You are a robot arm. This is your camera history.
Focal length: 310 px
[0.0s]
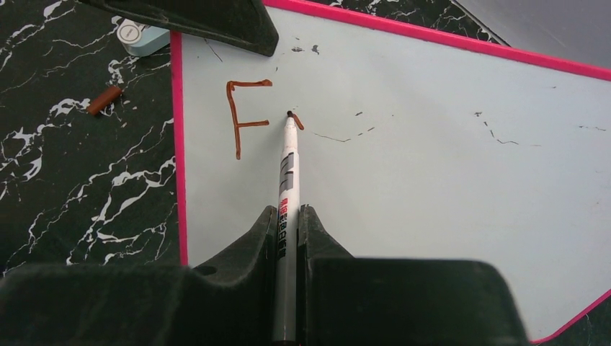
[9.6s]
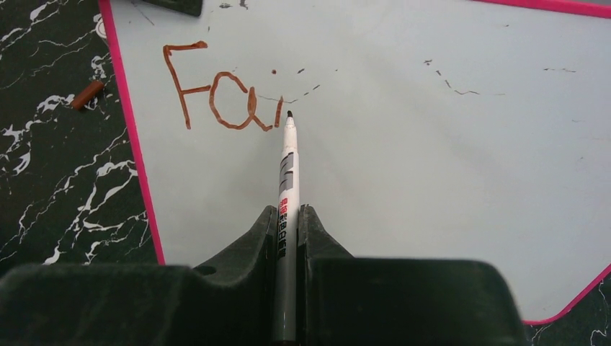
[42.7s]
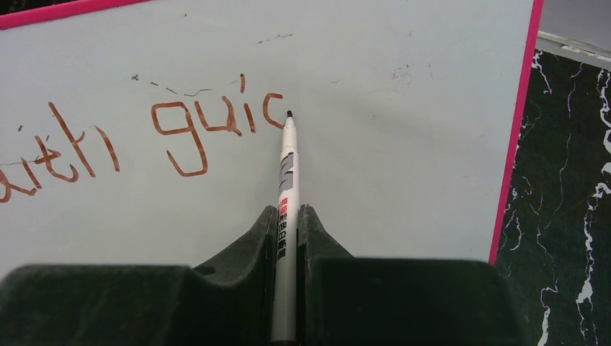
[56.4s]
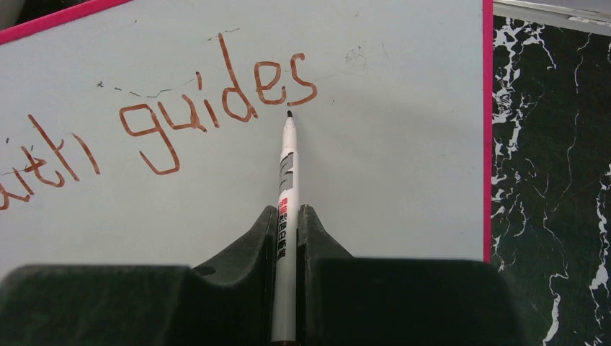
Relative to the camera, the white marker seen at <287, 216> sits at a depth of 133 millimetres.
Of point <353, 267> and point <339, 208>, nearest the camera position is point <353, 267>.
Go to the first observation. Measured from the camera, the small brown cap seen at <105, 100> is 355 millimetres away.
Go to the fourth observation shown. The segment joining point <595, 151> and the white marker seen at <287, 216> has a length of 399 millimetres.
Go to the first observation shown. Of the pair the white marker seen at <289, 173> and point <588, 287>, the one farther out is point <588, 287>.
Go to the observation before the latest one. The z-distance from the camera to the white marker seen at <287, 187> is 149 millimetres.
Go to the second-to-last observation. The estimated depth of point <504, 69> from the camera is 191 millimetres.
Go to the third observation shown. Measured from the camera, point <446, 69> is 188 millimetres away.
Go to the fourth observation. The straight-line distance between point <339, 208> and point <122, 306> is 208 millimetres.
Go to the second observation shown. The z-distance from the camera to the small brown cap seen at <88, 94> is 366 millimetres.
